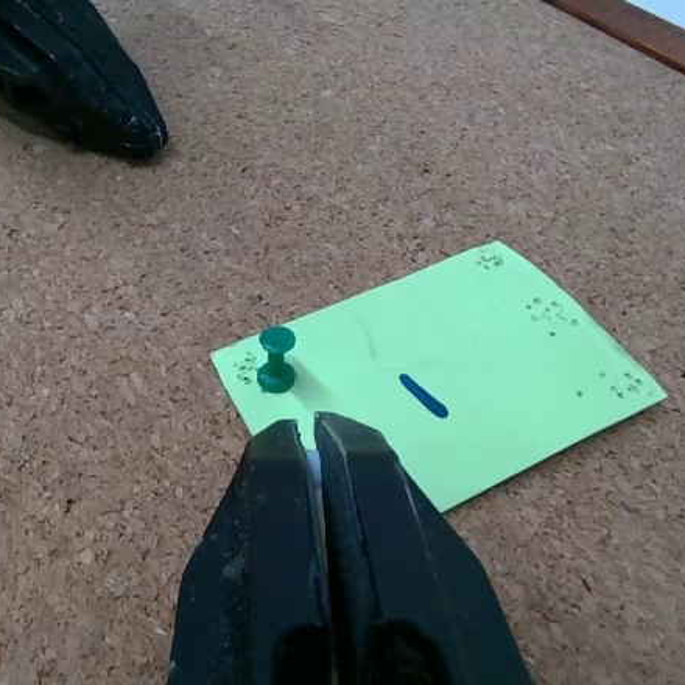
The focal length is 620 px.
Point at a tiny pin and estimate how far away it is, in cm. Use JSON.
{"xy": [276, 358], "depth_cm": 12.1}
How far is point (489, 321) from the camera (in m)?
0.133
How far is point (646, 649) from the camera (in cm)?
9.7
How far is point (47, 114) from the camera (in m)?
0.166
